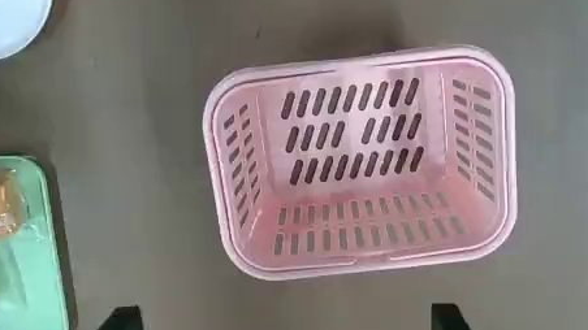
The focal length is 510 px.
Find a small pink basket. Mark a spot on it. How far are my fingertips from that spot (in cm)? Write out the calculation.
Where the fingertips would meet: pixel (291, 308), depth ≈ 15.6 cm
Small pink basket: pixel (371, 163), depth ≈ 61.2 cm
Forward = object depth − fingertip depth = 61.2 − 15.6 = 45.6 cm
Right of the fingertips ≈ 7.2 cm
Down from the fingertips ≈ -1.7 cm
Total distance = √(forward² + right² + down²) = √(45.6² + 7.2² + (-1.7)²) = 46.2 cm
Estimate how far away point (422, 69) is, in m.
0.588
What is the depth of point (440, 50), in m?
0.437
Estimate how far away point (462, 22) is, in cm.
57.2
